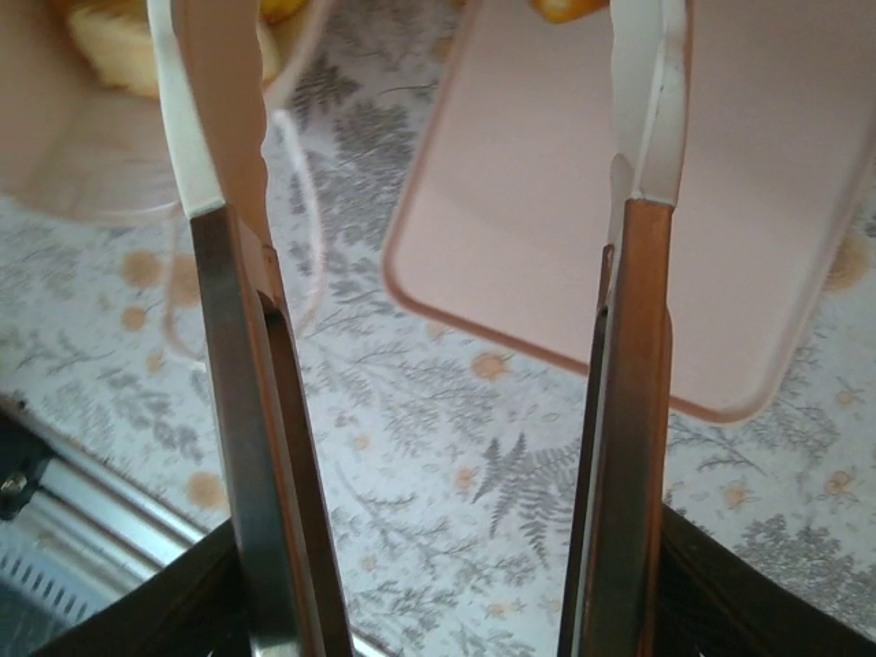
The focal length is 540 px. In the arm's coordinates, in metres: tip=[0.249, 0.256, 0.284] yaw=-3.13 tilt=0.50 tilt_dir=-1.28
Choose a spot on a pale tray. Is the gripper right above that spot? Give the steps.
Pale tray: at (548, 207)
Where the gripper would land: (508, 383)
Gap right in the picture ≈ 0.029 m
Gap up in the picture ≈ 0.119 m
Picture right, in the arm's axes = (cos(yaw), sin(yaw)) = (cos(-3.13), sin(-3.13)) = (-1.000, -0.012)
Picture up, in the arm's axes = (-sin(yaw), cos(yaw)) = (0.012, -1.000)
Move = gap right × picture right + gap up × picture up = 0.029 × (-1.000, -0.012) + 0.119 × (0.012, -1.000) = (-0.028, -0.119) m
Target = tip + move = (0.249, 0.256) + (-0.028, -0.119) = (0.221, 0.137) m
Distance to move = √((-0.028)² + (-0.119)²) = 0.122 m
Lined up (within 0.02 m)? 0.122 ≥ 0.02, so no
